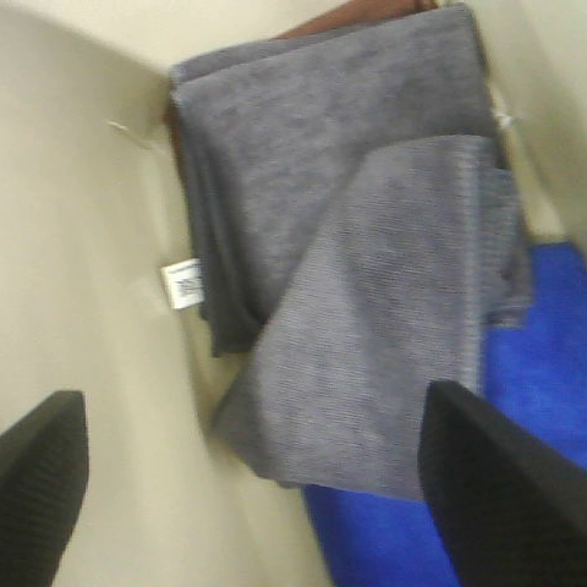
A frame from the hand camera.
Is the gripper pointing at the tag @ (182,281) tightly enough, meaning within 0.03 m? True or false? false
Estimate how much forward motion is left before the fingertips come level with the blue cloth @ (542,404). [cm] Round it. 16 cm in the pointing direction.
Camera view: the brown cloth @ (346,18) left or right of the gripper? Right, I think.
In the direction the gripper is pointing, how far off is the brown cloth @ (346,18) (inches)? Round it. 11 in ahead.
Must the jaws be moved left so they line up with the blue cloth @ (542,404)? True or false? false
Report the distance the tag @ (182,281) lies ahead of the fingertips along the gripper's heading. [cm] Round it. 24 cm more.
